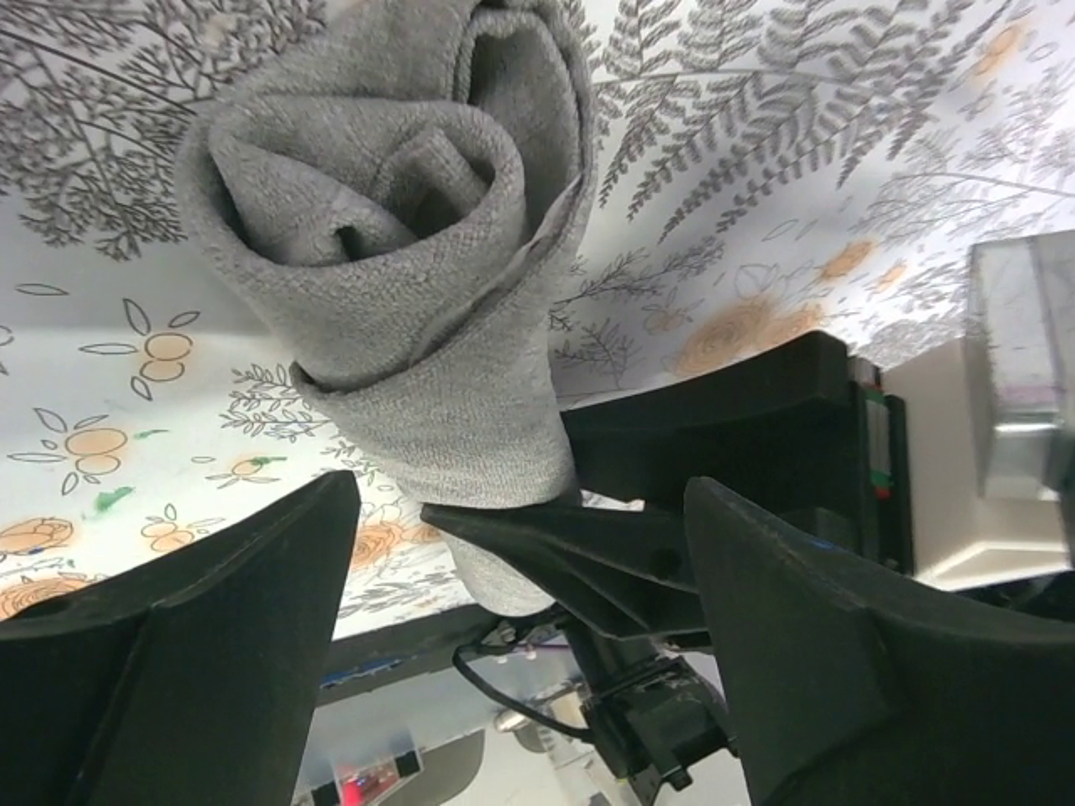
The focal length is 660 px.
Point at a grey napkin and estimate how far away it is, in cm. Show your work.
Location: (387, 188)
Edges: (205, 254), (573, 254)
Apparent size = 573 - 205 = 368 px
Physical size ≈ 6.2 cm
Depth = focal length · physical size / apparent size = 660 · 6.2 / 368 = 11.1 cm
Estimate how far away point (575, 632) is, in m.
0.504
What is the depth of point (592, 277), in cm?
19.4
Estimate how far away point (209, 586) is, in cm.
8.3
